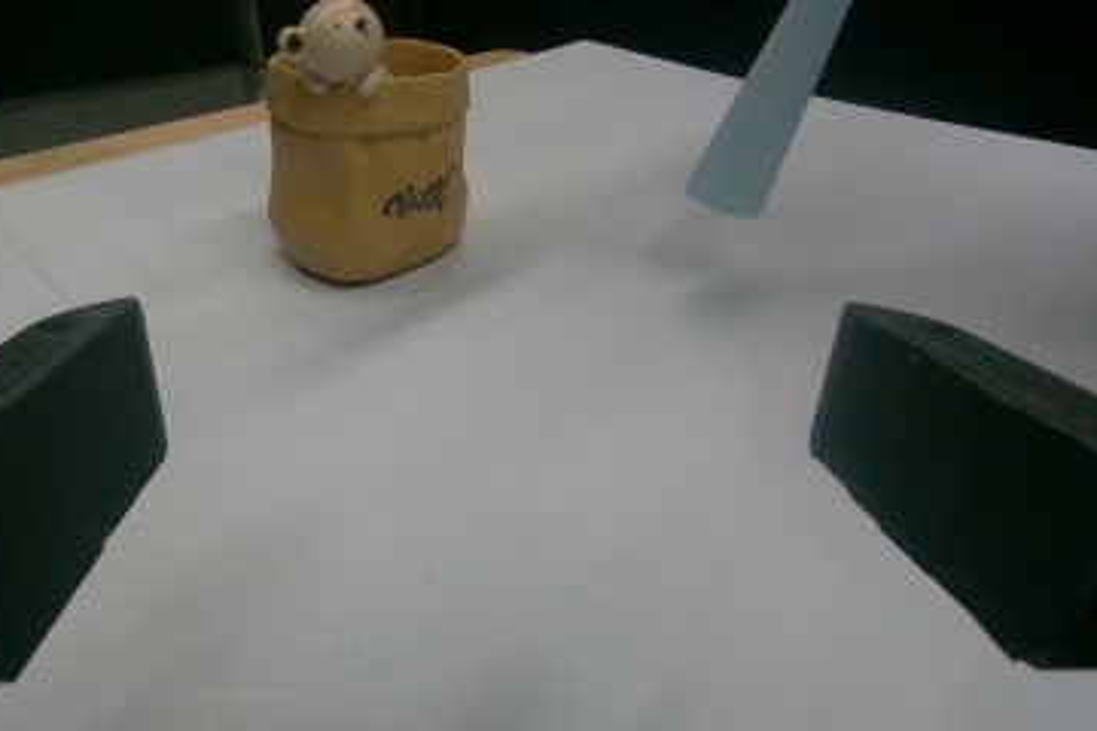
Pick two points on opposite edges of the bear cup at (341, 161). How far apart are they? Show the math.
Physical span ≈ 7.4 cm
Edges: (272, 161), (461, 161)
Apparent span = 461 - 272 = 189 px
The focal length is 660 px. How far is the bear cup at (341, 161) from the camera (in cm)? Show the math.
Distance from the camera = focal length · physical span / apparent span = 660 · 7.4 / 189 = 25.8 cm
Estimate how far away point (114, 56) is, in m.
1.483
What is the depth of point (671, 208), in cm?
33.6
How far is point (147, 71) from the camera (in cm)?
154.1
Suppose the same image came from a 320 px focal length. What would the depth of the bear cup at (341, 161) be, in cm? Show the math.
Distance from the camera = focal length · physical span / apparent span = 320 · 7.4 / 189 = 12.5 cm
